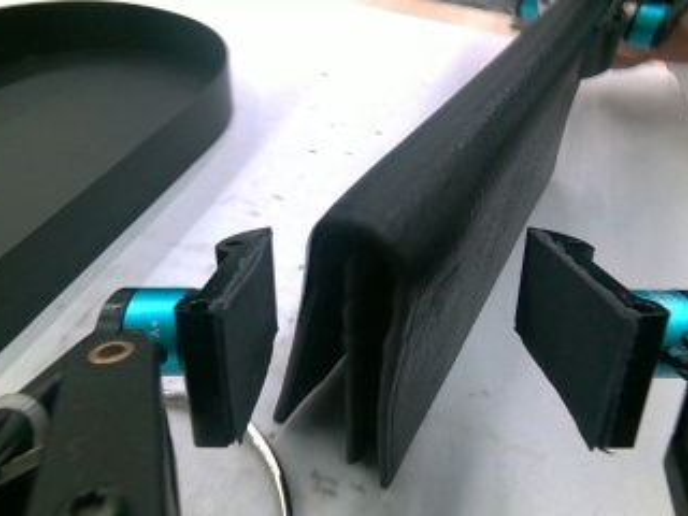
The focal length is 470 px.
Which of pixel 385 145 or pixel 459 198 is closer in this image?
pixel 459 198

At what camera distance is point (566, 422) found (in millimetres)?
150

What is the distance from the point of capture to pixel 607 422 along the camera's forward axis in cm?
7.6

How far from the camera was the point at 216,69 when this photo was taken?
0.276 metres

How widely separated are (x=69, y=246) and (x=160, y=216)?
42 mm

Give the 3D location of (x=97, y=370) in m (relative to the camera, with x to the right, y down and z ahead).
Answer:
(-0.034, 0.016, 0.065)

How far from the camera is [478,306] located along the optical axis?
16.7 centimetres

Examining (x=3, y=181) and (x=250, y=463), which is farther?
(x=3, y=181)

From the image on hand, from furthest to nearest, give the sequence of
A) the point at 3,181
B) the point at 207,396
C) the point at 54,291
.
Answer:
the point at 3,181 > the point at 54,291 > the point at 207,396

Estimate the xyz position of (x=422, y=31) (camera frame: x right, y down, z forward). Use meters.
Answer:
(0.063, -0.182, 0.372)

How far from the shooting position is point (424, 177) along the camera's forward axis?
88 mm

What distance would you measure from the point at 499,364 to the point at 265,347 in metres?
0.098

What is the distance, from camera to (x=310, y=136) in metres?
0.256

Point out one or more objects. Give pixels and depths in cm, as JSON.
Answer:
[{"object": "black tray", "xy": [31, 162], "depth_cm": 22.3}]

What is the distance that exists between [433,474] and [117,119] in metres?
0.234

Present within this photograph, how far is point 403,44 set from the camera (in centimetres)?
35.2

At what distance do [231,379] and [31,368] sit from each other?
11.0cm

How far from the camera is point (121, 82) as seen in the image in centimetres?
27.9
